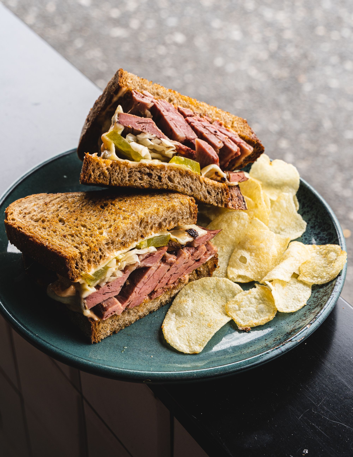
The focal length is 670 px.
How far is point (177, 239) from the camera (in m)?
0.491
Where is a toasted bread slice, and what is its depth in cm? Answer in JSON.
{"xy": [91, 225], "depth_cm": 46.9}
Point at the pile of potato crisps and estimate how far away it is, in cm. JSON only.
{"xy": [254, 262], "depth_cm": 51.4}
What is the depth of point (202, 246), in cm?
50.5
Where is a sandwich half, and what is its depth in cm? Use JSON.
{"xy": [112, 252], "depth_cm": 45.8}
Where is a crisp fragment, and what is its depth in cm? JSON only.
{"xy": [198, 313], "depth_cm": 48.0}
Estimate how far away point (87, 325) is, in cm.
45.3
